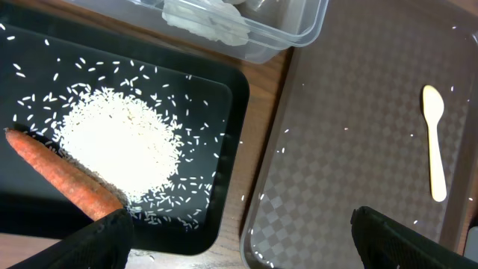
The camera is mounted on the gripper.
> Find the left/right offset of the yellow spoon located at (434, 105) relative to the tips of the gripper. (Unit: inches) Tell me briefly.
Close to 10.6 inches right.
> My hand camera: how far up or down to the dark brown serving tray located at (393, 45) from my aim, in inches? Answer in a sentence.
Nudge it 1.5 inches up.
> my fingertips and the black tray located at (39, 212), less than 6 inches apart? Yes or no?
no
> teleop check: sideways distance from claw to the dark brown serving tray located at (393, 45), in inches? Reply in plain English.
For the dark brown serving tray located at (393, 45): 8.1 inches right.
> How far forward, along the gripper's axis, is the yellow spoon from the tips of the jaws, in inches? Answer in a sentence.
It's 9.8 inches.
> Along the approach direction, how far is the dark brown serving tray located at (393, 45) past the fingertips, in inches? Tell me briefly.
About 10.8 inches.
